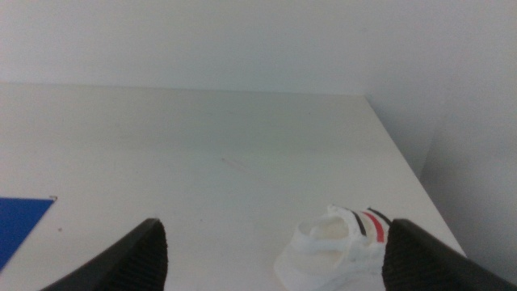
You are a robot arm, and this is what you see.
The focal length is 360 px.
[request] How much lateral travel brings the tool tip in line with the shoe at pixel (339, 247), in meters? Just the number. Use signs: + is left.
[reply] -0.058
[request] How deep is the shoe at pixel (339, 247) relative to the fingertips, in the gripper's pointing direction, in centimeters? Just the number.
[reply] 14.3
